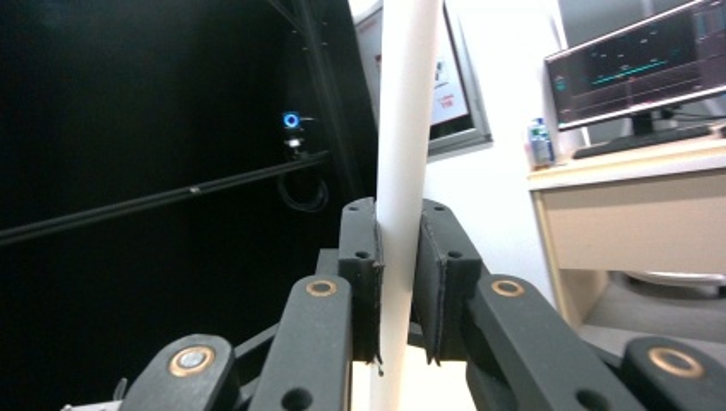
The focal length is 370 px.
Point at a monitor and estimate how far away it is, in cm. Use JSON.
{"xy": [649, 67], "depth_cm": 143.6}
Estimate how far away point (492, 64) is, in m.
1.503
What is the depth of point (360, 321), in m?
0.079
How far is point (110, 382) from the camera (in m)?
1.268
